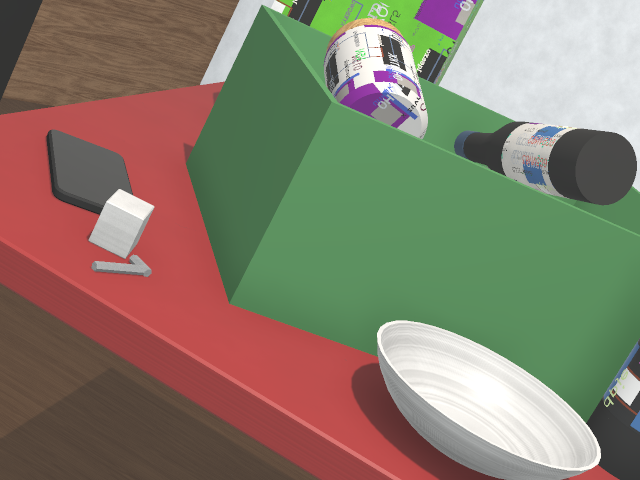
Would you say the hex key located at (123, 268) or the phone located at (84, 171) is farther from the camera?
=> phone
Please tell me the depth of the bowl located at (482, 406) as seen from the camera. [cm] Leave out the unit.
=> 92.2
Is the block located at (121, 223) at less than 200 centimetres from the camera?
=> yep
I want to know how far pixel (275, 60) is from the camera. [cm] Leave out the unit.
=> 100.9
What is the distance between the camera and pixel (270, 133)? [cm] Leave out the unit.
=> 95.0
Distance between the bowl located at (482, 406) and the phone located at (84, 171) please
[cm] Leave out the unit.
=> 37.0
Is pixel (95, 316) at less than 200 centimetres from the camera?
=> yep
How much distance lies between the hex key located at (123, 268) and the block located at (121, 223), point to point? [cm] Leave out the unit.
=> 3.8
